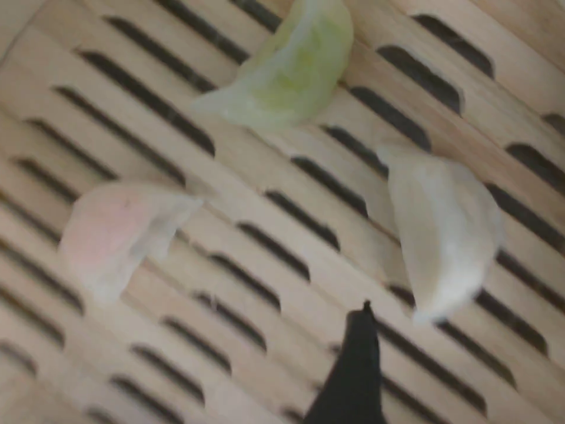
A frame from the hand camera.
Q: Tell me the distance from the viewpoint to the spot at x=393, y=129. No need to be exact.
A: Roughly 7 inches
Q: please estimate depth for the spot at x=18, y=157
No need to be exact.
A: Roughly 7 inches
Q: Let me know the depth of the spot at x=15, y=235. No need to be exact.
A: Roughly 7 inches
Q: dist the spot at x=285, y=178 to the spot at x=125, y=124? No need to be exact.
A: Roughly 2 inches
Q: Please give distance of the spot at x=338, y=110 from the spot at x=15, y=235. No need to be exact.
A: Roughly 4 inches
